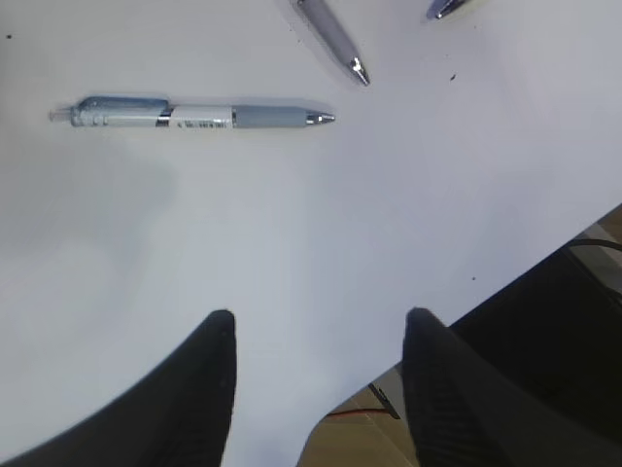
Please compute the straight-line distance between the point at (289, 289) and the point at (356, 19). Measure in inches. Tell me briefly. The point at (356, 19) lies at a distance from the point at (289, 289) of about 6.3 in.
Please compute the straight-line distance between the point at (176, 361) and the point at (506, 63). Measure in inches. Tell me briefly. The point at (506, 63) lies at a distance from the point at (176, 361) of about 10.0 in.
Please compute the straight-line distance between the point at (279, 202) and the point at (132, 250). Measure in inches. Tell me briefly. The point at (132, 250) lies at a distance from the point at (279, 202) of about 3.6 in.
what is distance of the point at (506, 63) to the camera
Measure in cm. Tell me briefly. The z-distance from the camera to the point at (506, 63) is 27.3 cm.
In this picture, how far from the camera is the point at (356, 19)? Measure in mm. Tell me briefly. The point at (356, 19) has a depth from the camera of 260 mm.
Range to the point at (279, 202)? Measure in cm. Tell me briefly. From the viewpoint of this photo, the point at (279, 202) is 28.2 cm away.
